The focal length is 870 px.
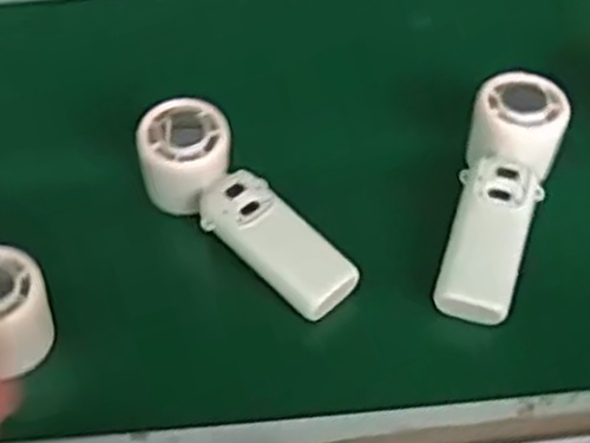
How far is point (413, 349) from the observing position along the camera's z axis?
538 mm

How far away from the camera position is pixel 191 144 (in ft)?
1.774

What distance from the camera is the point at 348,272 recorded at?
0.519 metres

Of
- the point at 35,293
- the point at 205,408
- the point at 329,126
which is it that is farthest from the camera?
the point at 329,126

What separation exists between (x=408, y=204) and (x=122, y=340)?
206 millimetres

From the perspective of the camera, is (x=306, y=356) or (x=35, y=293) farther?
(x=306, y=356)

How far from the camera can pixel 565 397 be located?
482 millimetres

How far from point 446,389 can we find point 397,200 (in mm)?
128

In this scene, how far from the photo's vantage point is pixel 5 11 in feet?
2.301

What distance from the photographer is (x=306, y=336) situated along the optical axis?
0.549 meters

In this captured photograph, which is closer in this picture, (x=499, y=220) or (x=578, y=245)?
(x=499, y=220)

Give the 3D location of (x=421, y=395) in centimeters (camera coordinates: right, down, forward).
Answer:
(7.7, 10.6, 53.0)

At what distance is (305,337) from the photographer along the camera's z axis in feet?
1.800

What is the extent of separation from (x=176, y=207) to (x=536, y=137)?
231 millimetres

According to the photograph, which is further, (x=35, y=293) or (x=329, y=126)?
(x=329, y=126)

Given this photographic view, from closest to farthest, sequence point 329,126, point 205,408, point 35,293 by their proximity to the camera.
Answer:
1. point 35,293
2. point 205,408
3. point 329,126

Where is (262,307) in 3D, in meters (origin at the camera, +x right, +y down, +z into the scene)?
(-0.021, 0.055, 0.556)

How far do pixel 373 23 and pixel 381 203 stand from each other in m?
0.155

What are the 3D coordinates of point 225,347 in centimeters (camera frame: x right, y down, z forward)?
(-4.4, 8.0, 54.8)

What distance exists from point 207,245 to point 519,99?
8.64 inches

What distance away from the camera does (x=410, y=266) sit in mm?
561

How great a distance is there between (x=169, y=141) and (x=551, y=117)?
9.41 inches

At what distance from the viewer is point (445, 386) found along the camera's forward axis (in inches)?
20.85
